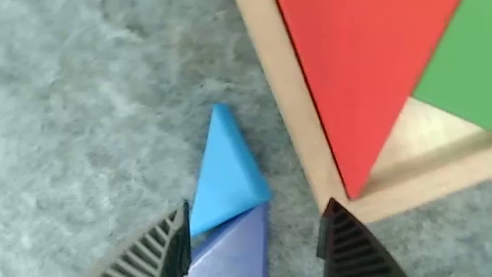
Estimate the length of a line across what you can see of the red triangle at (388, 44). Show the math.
Real size ≈ 4.0 cm
Endpoints: (305, 75), (447, 24)
Size in the image = √((447 − 305)² + (75 − 24)²) = 151 px
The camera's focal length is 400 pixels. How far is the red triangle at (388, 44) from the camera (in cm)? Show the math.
Depth = focal length × real size ÷ size in the image = 400 × 4.0 ÷ 151 = 10.6 cm
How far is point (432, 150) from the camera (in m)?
0.130
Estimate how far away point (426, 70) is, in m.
0.116
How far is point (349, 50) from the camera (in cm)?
11.4
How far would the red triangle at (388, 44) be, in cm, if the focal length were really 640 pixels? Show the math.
Depth = focal length × real size ÷ size in the image = 640 × 4.0 ÷ 151 = 17.0 cm
